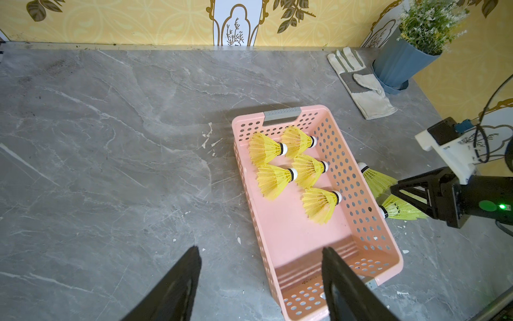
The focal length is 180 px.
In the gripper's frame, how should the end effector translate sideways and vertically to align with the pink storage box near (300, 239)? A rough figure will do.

80 millimetres to the right, then 197 millimetres down

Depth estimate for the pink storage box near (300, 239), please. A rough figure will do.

~337 millimetres

